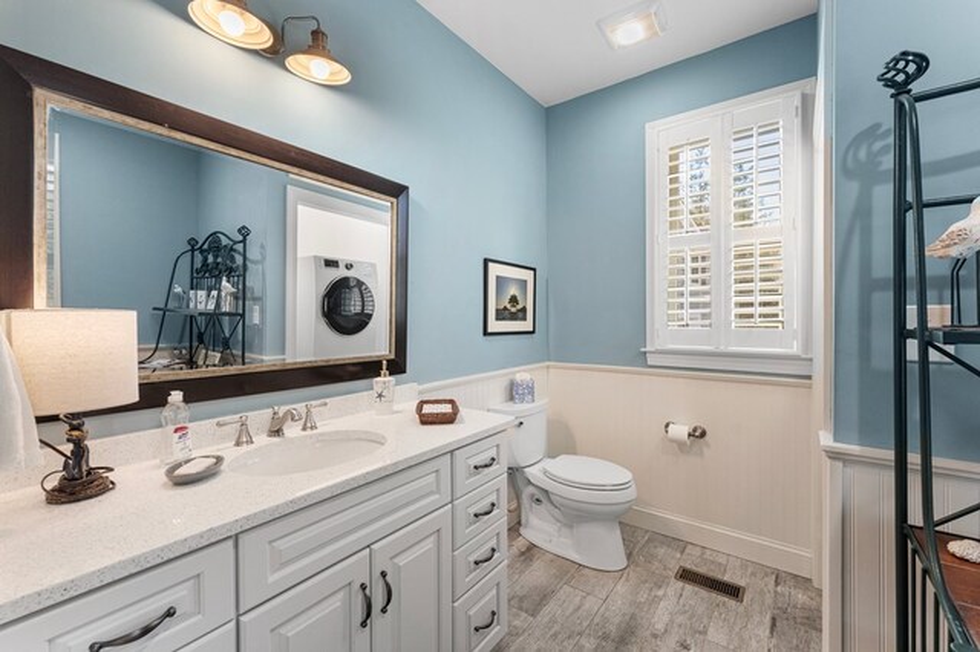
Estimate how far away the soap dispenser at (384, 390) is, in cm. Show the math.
Edge pixels: (384, 359), (383, 414)
Actual span ~ 22.6 cm
Span in the image = sqrt((384 - 383)**2 + (414 - 359)**2) = 55 px
Focal length ~ 410 px
Distance from the camera = focal length * actual span / span in the image = 410 * 22.6 / 55 = 168.5 cm
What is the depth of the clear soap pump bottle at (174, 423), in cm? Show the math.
Edge pixels: (175, 390), (177, 462)
Actual span ~ 19.8 cm
Span in the image = sqrt((177 - 175)**2 + (462 - 390)**2) = 72 px
Distance from the camera = focal length * actual span / span in the image = 410 * 19.8 / 72 = 112.8 cm
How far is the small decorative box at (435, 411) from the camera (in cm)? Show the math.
Edge pixels: (415, 412), (459, 411)
Actual span ~ 17.0 cm
Span in the image = sqrt((459 - 415)**2 + (412 - 411)**2) = 44 px
Distance from the camera = focal length * actual span / span in the image = 410 * 17.0 / 44 = 158.4 cm
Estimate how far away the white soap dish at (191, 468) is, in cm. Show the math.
Edge pixels: (166, 479), (224, 459)
Actual span ~ 15.2 cm
Span in the image = sqrt((224 - 166)**2 + (479 - 459)**2) = 61 px
Distance from the camera = focal length * actual span / span in the image = 410 * 15.2 / 61 = 102.2 cm
